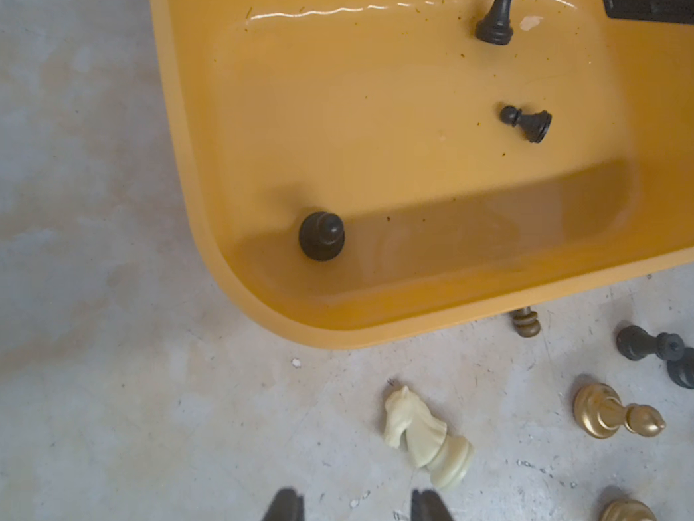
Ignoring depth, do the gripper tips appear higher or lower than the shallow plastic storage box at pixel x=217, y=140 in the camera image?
Lower

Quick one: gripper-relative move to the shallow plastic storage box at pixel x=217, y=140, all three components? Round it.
Left 0.06 m, then up 0.04 m, then forward 0.13 m

